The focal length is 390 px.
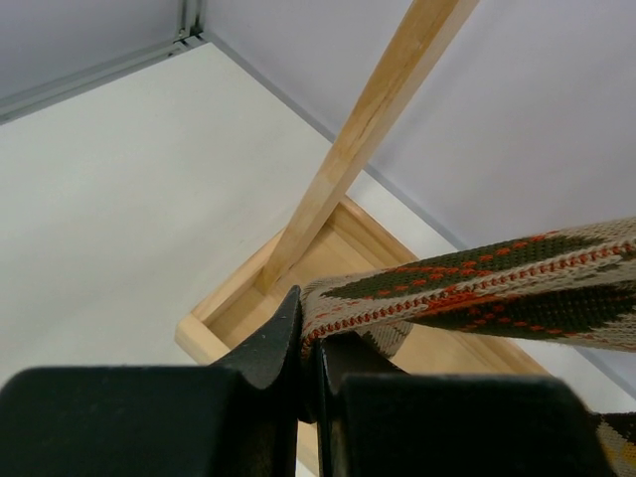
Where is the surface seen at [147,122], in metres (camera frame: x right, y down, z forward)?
(-0.207, -0.145, 0.471)

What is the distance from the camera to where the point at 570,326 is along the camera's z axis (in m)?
0.091

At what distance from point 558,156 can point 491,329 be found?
420 millimetres

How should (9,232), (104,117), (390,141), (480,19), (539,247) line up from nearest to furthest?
1. (539,247)
2. (9,232)
3. (480,19)
4. (104,117)
5. (390,141)

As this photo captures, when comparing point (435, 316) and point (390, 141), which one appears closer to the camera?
point (435, 316)

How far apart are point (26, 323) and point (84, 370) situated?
0.373 m

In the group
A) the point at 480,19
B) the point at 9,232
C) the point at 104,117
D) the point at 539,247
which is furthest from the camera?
the point at 104,117

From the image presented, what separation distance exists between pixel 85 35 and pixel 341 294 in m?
0.566

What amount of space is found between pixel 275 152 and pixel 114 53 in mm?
274

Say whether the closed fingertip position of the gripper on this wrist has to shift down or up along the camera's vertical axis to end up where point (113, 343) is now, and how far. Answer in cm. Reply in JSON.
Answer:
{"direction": "down", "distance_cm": 7.0}

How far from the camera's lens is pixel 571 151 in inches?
16.60

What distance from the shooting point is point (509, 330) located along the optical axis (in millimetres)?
97

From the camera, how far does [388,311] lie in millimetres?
88

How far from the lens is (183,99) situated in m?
0.509

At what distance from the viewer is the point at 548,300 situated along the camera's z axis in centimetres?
9.0

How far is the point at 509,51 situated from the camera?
0.400m

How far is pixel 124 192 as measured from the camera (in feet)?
1.364

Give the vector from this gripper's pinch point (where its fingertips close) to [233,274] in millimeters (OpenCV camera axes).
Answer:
(-74, 10, 209)

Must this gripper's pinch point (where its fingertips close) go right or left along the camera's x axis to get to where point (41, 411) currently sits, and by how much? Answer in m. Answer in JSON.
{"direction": "left", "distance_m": 0.019}

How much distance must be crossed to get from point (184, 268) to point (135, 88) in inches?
10.17

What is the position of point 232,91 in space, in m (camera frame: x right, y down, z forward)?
(-0.121, -0.211, 0.547)

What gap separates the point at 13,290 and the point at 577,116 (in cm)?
56.5

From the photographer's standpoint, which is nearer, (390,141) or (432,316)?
(432,316)

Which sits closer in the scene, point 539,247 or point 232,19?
point 539,247

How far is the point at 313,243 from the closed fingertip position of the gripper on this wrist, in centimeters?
31.3

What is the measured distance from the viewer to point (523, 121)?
1.418 ft

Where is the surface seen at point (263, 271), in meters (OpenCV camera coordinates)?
(-0.052, 0.029, 0.378)
